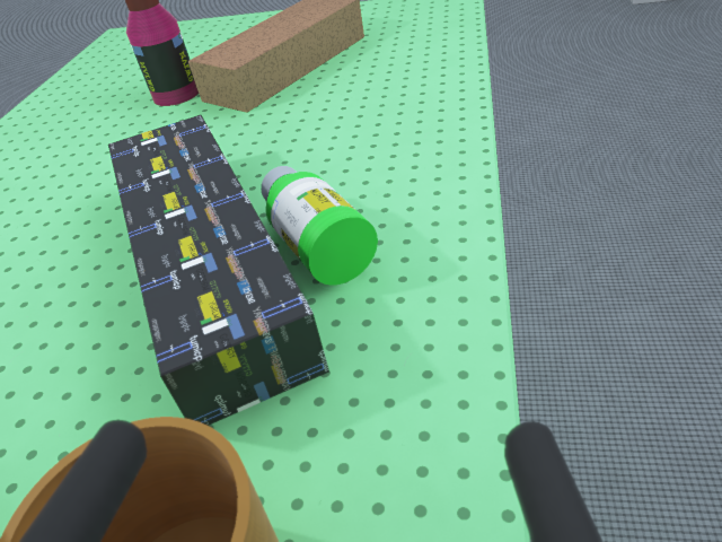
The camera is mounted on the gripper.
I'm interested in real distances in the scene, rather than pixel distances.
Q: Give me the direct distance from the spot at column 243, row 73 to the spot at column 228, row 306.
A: 327 mm
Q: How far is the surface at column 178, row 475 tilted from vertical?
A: 2°
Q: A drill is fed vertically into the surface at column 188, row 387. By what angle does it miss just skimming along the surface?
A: 0°
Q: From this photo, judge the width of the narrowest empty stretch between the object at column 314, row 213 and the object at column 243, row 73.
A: 181 mm
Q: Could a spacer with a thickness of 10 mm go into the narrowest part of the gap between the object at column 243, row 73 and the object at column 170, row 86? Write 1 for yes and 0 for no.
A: 1
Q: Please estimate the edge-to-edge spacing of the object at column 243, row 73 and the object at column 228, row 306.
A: 91 mm
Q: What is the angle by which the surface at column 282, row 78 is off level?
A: 90°
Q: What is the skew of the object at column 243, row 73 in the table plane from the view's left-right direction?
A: 54°
